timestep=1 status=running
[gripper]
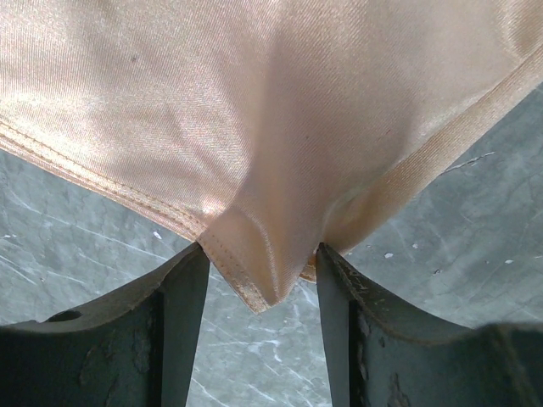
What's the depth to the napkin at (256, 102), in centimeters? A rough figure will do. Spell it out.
eleven centimetres
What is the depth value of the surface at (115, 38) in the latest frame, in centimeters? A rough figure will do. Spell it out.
ten centimetres
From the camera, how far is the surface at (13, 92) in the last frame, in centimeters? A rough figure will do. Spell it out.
twelve centimetres
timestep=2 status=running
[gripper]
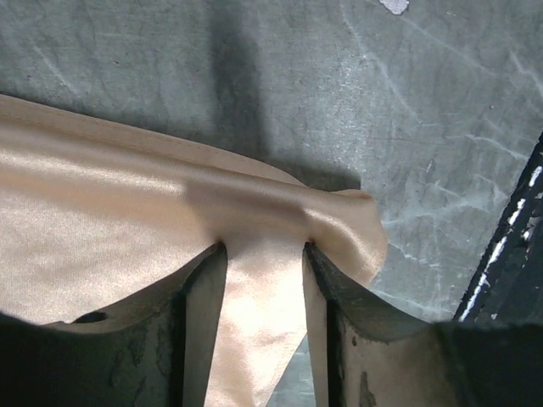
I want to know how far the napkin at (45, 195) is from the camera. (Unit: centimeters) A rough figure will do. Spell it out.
thirteen centimetres
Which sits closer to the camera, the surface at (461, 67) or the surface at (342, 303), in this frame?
the surface at (342, 303)
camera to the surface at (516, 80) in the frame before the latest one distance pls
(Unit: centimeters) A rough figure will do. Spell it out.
nine centimetres
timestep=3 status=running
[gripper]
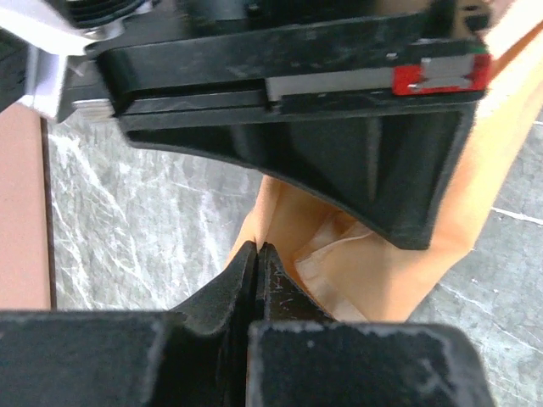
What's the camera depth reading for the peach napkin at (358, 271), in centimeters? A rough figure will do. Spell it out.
seventeen centimetres
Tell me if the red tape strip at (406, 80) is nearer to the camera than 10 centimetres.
yes
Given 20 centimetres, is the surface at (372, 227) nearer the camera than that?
yes
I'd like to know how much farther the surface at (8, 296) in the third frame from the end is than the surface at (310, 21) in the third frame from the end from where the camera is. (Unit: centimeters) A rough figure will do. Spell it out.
thirteen centimetres
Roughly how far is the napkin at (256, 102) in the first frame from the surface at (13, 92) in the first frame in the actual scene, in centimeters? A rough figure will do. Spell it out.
eight centimetres
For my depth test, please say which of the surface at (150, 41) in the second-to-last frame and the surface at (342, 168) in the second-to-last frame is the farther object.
the surface at (342, 168) in the second-to-last frame
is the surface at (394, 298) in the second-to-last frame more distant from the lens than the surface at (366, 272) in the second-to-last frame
yes
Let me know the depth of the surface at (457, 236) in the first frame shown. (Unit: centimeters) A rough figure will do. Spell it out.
thirteen centimetres
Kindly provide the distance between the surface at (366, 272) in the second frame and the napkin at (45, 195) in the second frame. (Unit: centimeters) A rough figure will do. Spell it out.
twelve centimetres
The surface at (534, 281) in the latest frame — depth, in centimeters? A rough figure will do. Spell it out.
fifteen centimetres
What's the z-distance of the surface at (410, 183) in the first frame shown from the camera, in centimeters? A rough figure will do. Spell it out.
twelve centimetres
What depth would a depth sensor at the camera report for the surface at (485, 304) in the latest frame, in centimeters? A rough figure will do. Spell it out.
sixteen centimetres
